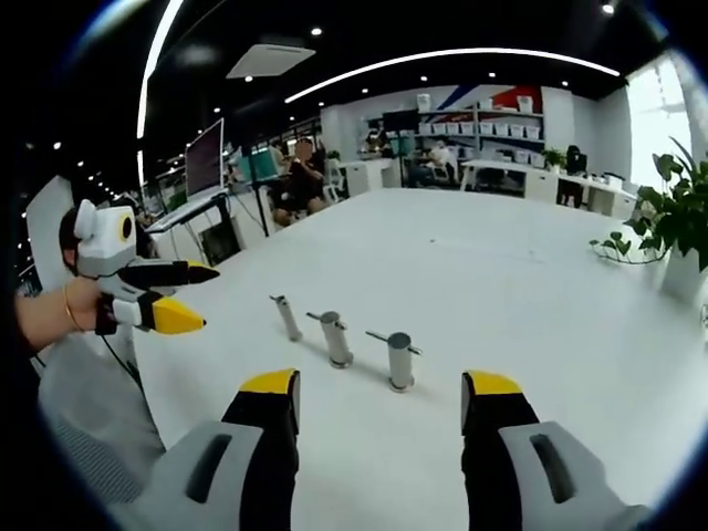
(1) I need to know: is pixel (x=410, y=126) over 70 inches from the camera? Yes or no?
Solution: Yes
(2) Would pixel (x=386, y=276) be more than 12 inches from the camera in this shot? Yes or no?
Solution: Yes
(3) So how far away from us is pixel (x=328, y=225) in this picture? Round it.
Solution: 27 inches
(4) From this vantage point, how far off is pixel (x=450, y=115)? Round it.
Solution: 170 inches
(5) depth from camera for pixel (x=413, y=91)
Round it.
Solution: 168 inches
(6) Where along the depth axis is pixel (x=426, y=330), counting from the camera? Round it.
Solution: 11 inches
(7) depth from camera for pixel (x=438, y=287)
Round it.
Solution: 14 inches
